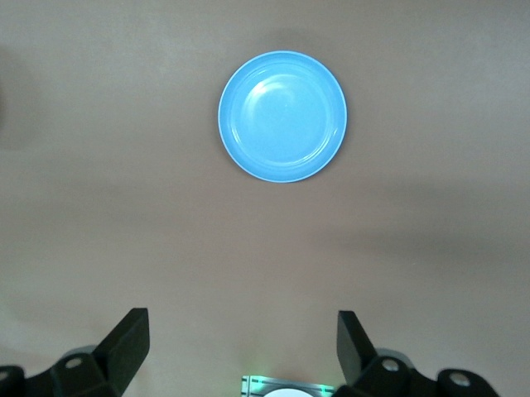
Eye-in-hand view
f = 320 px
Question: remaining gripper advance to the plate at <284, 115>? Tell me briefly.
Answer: 36.4 cm along the approach axis.

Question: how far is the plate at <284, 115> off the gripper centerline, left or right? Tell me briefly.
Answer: That's 4.2 cm right.

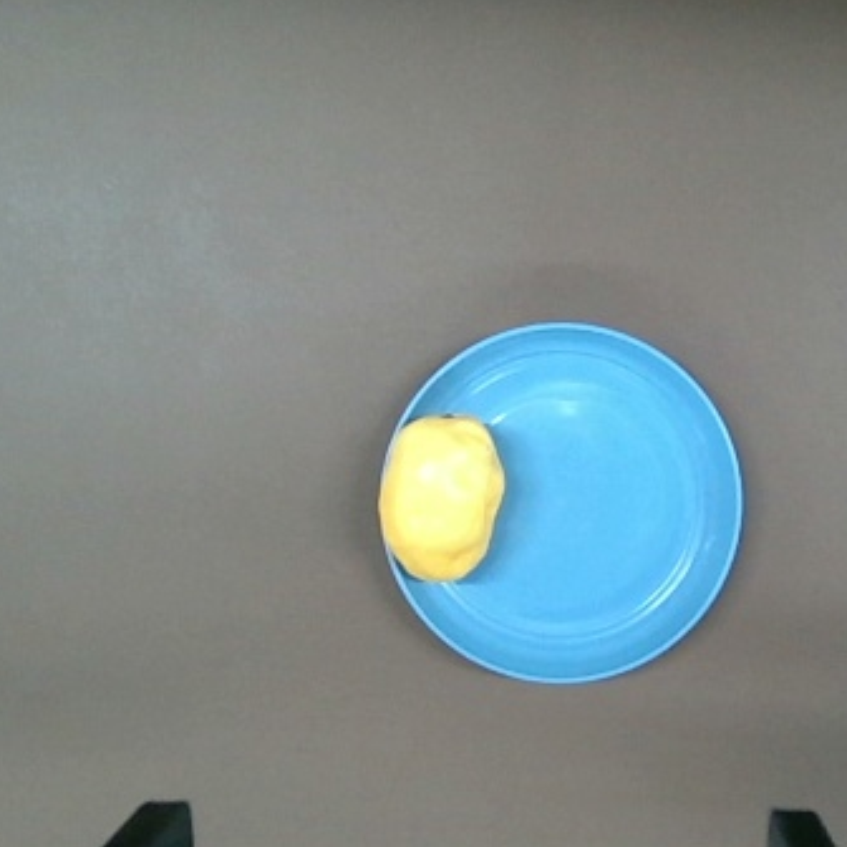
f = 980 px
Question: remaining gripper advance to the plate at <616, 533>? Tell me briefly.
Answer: 38.7 cm along the approach axis.

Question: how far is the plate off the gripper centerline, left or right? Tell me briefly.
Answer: That's 5.0 cm right.

